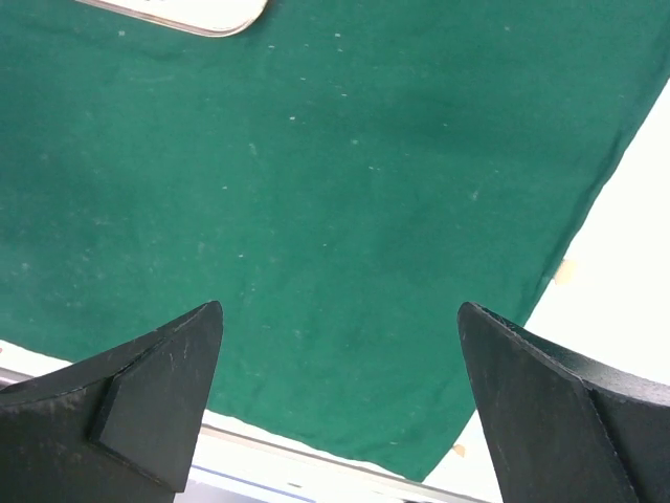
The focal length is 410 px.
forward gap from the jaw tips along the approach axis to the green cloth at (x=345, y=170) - 10.5 centimetres
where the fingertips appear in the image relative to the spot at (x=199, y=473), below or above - above
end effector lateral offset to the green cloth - right 0.3 centimetres
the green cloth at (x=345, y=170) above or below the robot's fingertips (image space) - above
